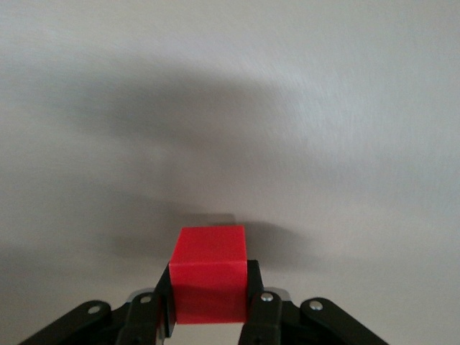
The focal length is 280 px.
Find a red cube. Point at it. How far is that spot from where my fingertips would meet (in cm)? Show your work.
Where the fingertips would meet: pixel (213, 274), depth ~ 16.4 cm
Red cube: pixel (208, 269), depth ~ 12.1 cm
Ahead = object depth - fingertip depth = 12.1 - 16.4 = -4.3 cm
Right of the fingertips ~ 0.1 cm
Down from the fingertips ~ -1.8 cm
Straight-line distance = sqrt(ahead**2 + right**2 + down**2) = sqrt((-4.3)**2 + 0.1**2 + (-1.8)**2) = 4.7 cm
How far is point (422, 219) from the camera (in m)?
0.165
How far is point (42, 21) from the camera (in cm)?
14.3
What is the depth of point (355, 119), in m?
0.152
